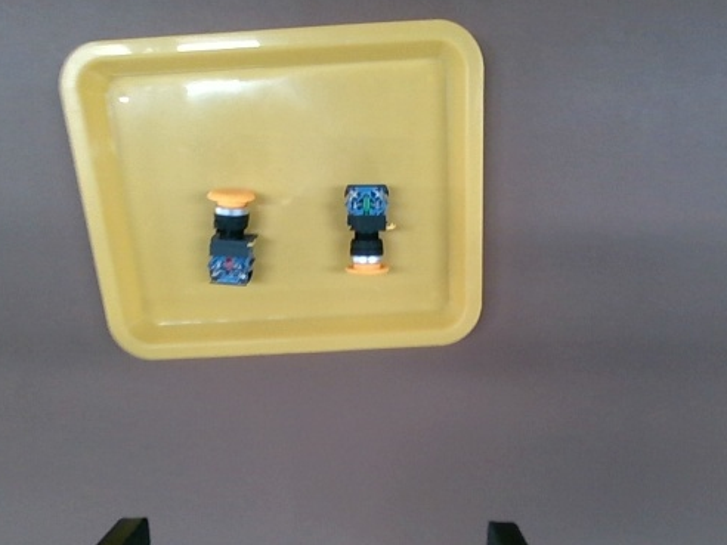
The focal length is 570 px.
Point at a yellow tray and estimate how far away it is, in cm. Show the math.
Position in the image: (291, 115)
Edge pixels: (83, 202), (480, 179)
Span in pixels = √((480 - 83)² + (202 - 179)²) = 398 px
True span ≈ 33.4 cm
Distance = focal length × true span / span in pixels = 570 × 33.4 / 398 = 47.8 cm
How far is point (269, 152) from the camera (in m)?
0.492
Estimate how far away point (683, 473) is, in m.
0.588
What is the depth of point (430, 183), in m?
0.499
